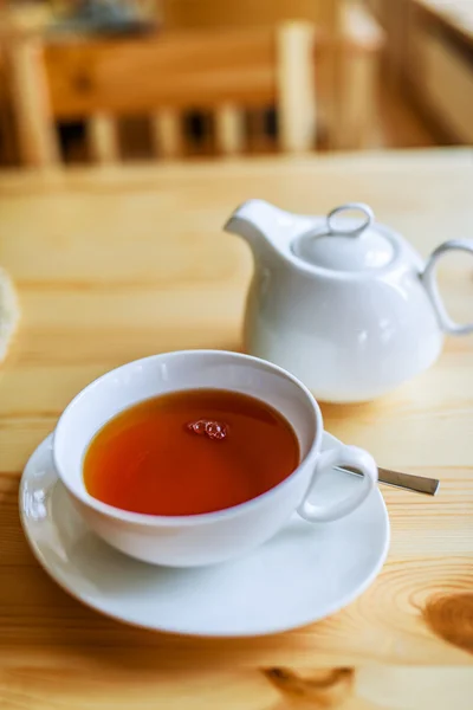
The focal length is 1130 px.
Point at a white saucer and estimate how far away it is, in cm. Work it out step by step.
Location: (208, 591)
Edge pixels: (34, 552), (375, 573)
Size in pixels = √((375 - 34)² + (573 - 552)²) = 342 px
True size ≈ 14.1 cm
Distance from the camera = focal length × true size / size in pixels = 1130 × 14.1 / 342 = 46.6 cm
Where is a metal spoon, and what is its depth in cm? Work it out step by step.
Location: (402, 481)
Edge pixels: (336, 466), (438, 488)
Size in pixels = √((438 - 336)² + (488 - 466)²) = 104 px
True size ≈ 4.8 cm
Distance from the camera = focal length × true size / size in pixels = 1130 × 4.8 / 104 = 52.2 cm
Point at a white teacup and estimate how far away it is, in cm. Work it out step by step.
Location: (219, 523)
Edge pixels: (53, 445), (375, 473)
Size in pixels = √((375 - 53)² + (473 - 445)²) = 323 px
True size ≈ 13.7 cm
Distance from the camera = focal length × true size / size in pixels = 1130 × 13.7 / 323 = 47.9 cm
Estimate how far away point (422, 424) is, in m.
0.58
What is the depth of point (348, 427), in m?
0.57
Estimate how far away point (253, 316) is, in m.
0.59
